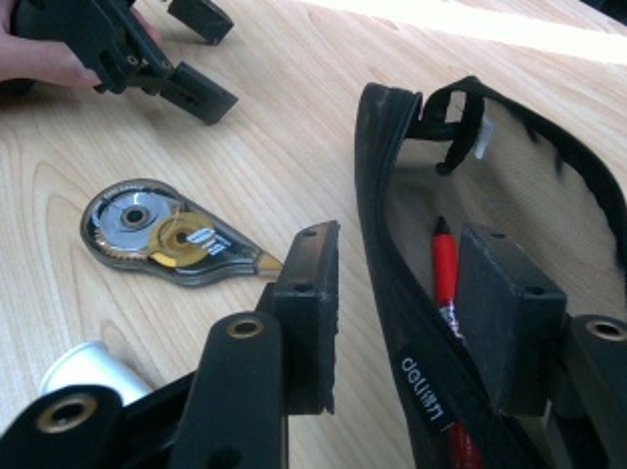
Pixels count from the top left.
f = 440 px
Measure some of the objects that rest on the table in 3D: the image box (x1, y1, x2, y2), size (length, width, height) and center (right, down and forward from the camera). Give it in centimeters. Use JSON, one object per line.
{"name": "correction tape dispenser", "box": [80, 178, 282, 287], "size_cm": [9.3, 4.5, 1.7], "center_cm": [-6.5, 0.8, 21.5]}

